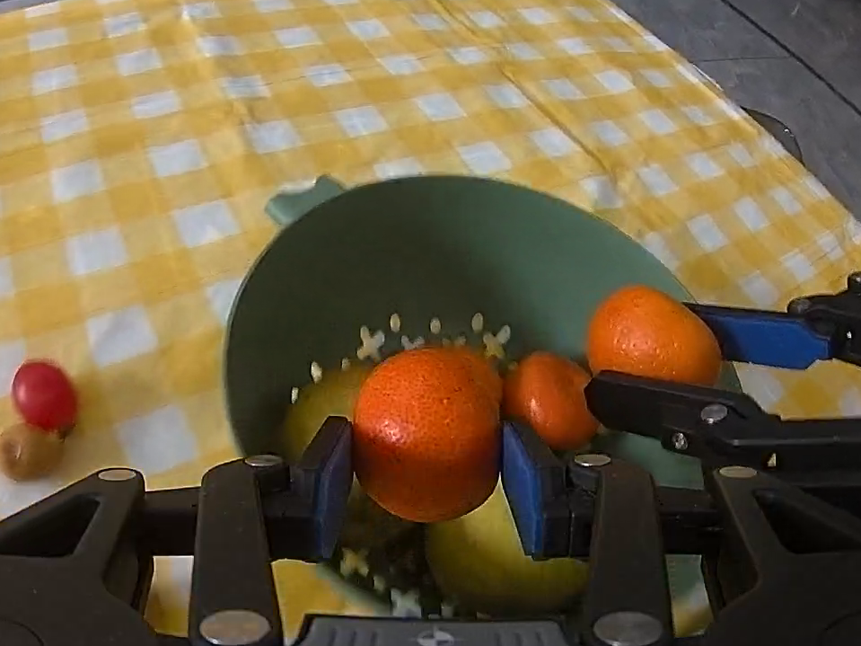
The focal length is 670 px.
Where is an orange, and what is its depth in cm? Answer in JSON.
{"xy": [427, 434], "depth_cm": 14.1}
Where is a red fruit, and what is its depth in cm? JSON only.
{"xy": [46, 393], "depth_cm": 23.7}
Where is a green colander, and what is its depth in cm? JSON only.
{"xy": [342, 250], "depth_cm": 27.3}
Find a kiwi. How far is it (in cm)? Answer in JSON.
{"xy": [28, 452], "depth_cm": 22.1}
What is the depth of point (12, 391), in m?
0.24
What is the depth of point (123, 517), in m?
0.08
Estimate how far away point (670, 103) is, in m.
0.56
